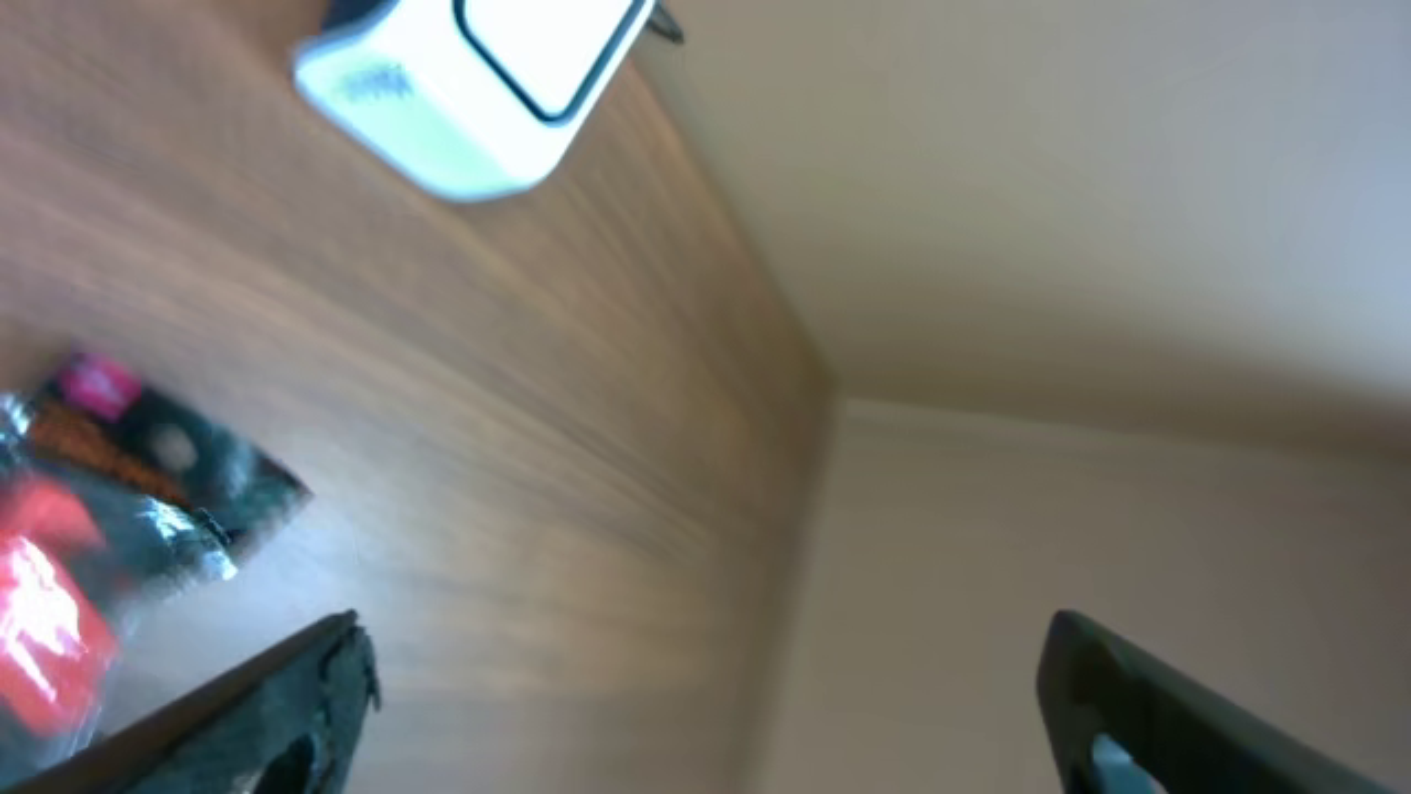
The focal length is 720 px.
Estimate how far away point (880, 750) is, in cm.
80.4
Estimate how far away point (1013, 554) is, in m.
0.826
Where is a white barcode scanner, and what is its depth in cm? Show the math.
Pixel: (457, 80)
Edges: (309, 100), (596, 100)
Size in the image = 596 - 309 = 287 px
True size: about 11.2 cm
Distance = focal length * true size / size in the image = 720 * 11.2 / 287 = 28.1 cm
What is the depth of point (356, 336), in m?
0.302
